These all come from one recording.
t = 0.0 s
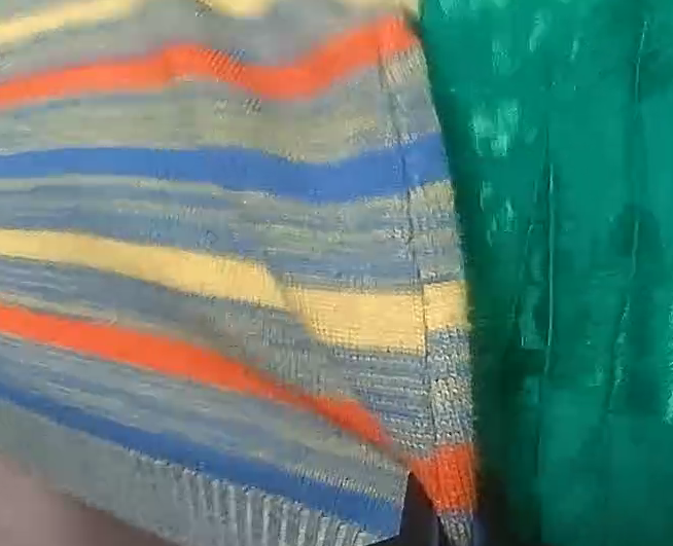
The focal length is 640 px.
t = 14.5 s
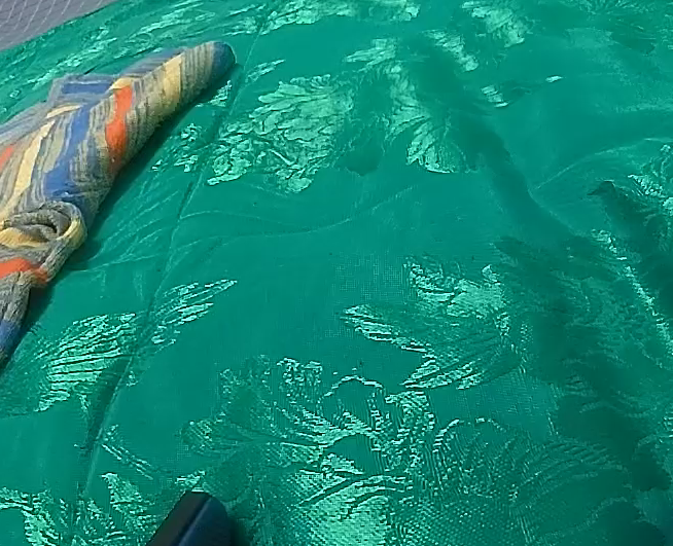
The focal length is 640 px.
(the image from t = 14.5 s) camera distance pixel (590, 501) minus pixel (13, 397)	-5.7 cm.
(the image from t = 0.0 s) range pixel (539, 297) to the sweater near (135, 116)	12.3 cm.
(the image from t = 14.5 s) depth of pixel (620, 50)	21.3 cm.
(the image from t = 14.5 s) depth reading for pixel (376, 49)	27.9 cm.
